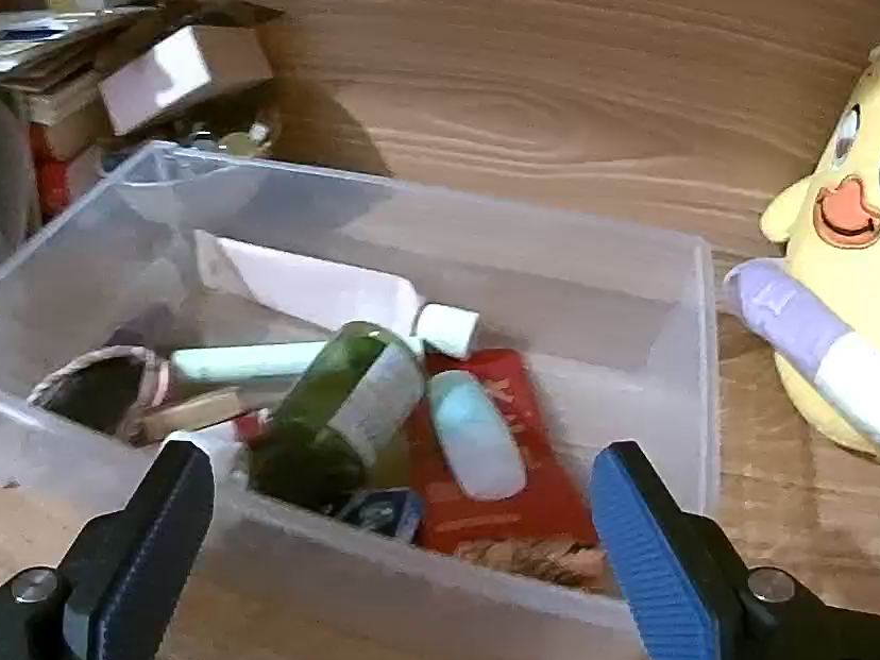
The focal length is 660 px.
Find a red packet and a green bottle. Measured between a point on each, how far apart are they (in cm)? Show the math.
Red packet: pixel (547, 506), depth: about 20.2 cm
Green bottle: pixel (358, 391), depth: about 22.3 cm
Difference in the image plane: about 7.2 cm
Depth difference = 22.3 - 20.2 = 2.1 cm
Distance = sqrt(difference in the image plane^2 + depth difference^2) = sqrt(7.2^2 + 2.1^2) = 7.5 cm
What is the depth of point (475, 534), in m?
0.192
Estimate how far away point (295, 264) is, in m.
0.300
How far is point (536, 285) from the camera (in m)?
0.274
